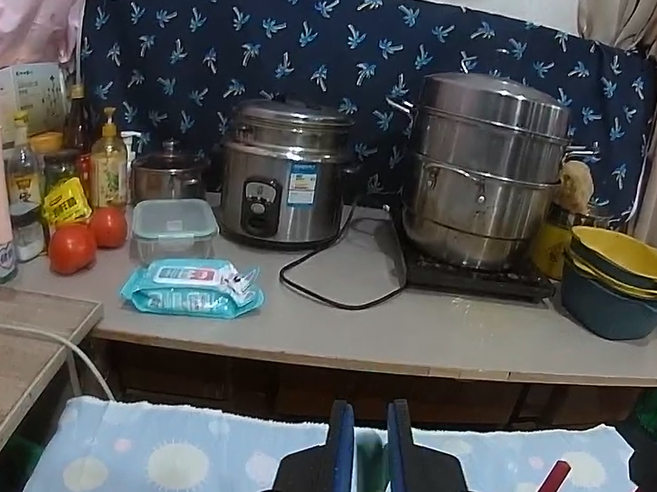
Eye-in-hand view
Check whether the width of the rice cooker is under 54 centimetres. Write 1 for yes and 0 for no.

1

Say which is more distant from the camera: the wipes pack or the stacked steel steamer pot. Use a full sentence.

Given the wipes pack and the stacked steel steamer pot, the farther one from the lens is the stacked steel steamer pot.

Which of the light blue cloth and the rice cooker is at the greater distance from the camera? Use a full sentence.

In this photo, of the light blue cloth and the rice cooker, the more distant one is the rice cooker.

